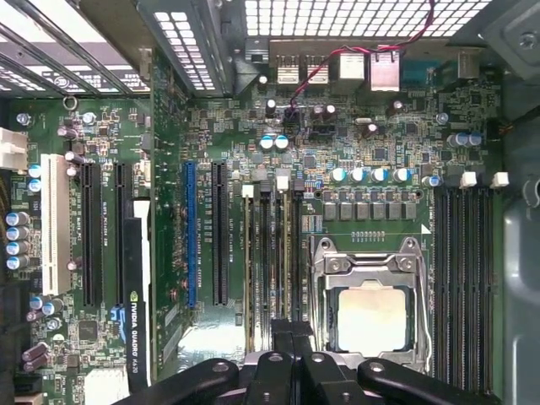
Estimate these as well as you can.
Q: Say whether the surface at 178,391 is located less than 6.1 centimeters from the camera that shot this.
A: no
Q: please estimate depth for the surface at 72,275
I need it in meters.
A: 0.214 meters
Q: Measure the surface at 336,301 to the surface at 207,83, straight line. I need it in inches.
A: 6.0 inches
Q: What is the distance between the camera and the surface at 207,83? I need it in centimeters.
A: 19.1 centimeters
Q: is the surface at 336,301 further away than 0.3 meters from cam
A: no
